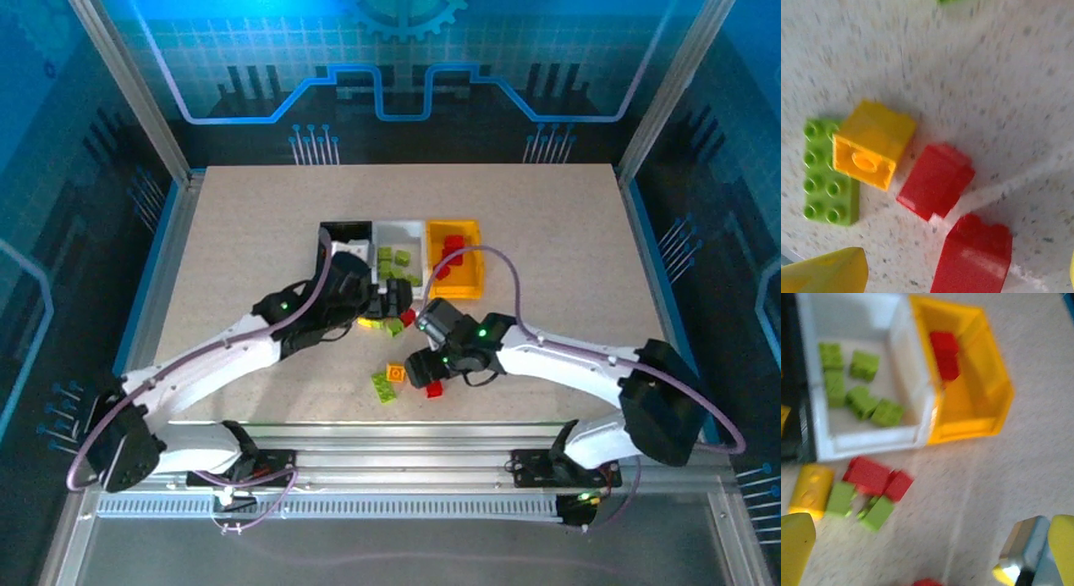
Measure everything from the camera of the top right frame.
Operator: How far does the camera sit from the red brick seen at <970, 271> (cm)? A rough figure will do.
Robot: 12 centimeters
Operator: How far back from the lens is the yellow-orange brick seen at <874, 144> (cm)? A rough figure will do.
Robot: 13 centimeters
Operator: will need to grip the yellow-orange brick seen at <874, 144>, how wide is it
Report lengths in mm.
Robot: 32 millimeters
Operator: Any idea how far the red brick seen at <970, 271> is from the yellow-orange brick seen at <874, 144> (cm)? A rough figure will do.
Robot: 7 centimeters
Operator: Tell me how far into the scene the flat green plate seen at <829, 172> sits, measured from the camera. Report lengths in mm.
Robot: 157 millimeters
